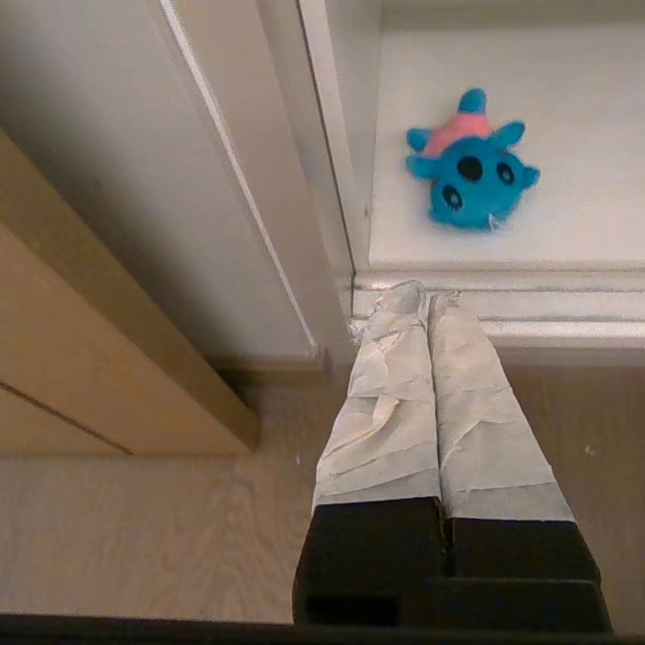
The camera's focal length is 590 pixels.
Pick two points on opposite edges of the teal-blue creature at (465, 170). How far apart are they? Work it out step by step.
Actual size ≈ 13.9 cm
Endpoints: (431, 193), (523, 132)
Apparent size = √((523 − 431)² + (193 − 132)²) = 110 px
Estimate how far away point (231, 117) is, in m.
0.370
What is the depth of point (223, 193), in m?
0.429
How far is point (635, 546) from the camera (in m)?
0.630
